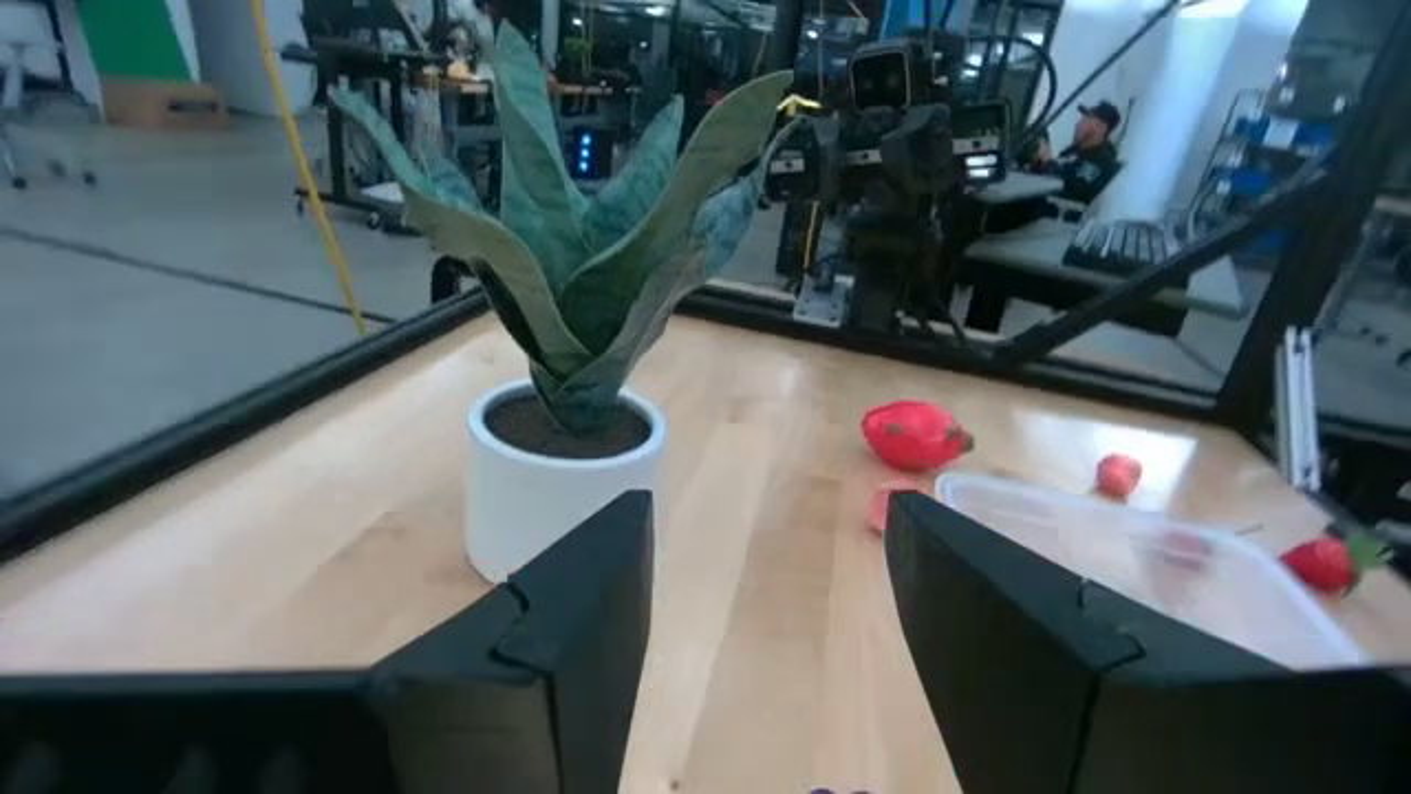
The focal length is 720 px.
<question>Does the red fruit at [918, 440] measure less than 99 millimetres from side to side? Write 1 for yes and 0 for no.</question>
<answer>1</answer>
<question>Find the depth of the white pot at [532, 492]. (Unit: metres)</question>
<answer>0.310 metres</answer>
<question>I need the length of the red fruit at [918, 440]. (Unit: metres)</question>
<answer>0.073 metres</answer>
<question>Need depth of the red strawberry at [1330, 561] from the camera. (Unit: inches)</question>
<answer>17.1 inches</answer>
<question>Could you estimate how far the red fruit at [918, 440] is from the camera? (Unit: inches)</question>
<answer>19.2 inches</answer>
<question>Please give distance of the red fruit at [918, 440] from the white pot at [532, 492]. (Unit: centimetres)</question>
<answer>28.3 centimetres</answer>
